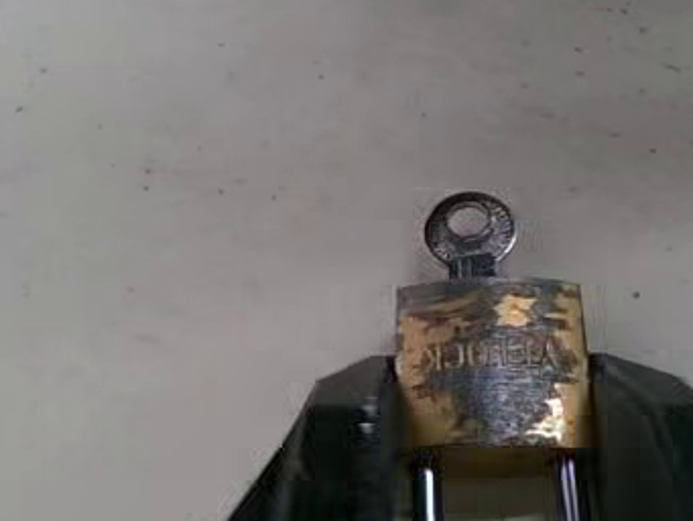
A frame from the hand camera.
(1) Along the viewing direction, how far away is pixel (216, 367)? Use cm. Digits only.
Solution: 10.3
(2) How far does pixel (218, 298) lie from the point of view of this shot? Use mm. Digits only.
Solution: 109
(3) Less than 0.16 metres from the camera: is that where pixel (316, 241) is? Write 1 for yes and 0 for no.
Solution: 1
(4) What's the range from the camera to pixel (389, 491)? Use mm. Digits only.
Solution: 75
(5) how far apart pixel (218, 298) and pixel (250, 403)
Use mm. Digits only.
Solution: 16
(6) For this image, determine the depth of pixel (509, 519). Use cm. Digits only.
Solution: 8.8
